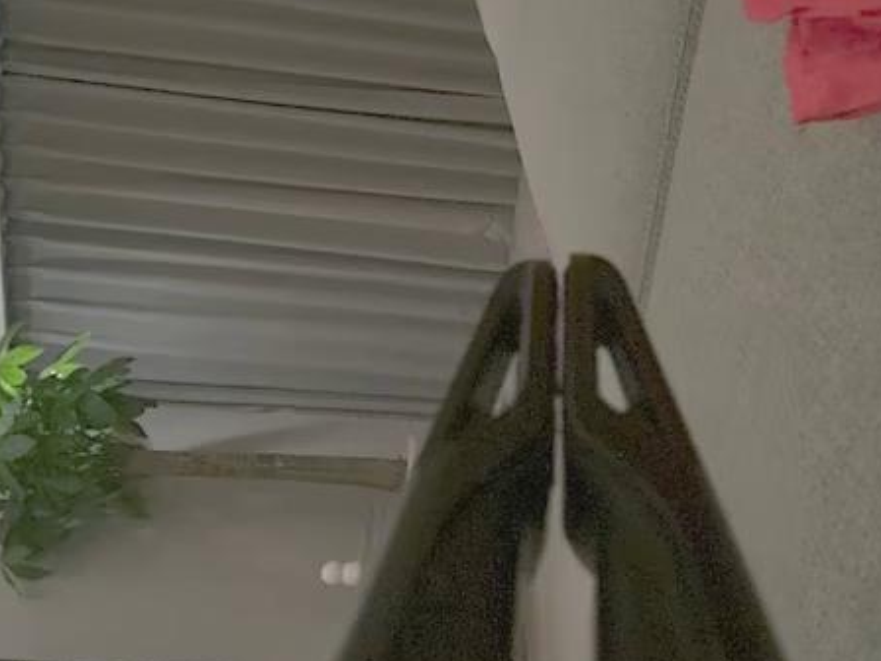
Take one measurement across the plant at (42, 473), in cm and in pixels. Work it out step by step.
True size: about 70.6 cm
Edge pixels: (37, 576), (49, 362)
Size in pixels = sqrt((49 - 37)^2 + (576 - 362)^2) = 214 px
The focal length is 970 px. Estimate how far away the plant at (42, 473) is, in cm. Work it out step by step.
Distance = focal length * true size / size in pixels = 970 * 70.6 / 214 = 320.0 cm
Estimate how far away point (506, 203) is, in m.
3.912
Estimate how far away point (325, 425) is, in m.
4.110
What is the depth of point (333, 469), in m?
3.529
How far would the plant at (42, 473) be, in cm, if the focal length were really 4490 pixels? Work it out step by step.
Distance = focal length * true size / size in pixels = 4490 * 70.6 / 214 = 1481.3 cm
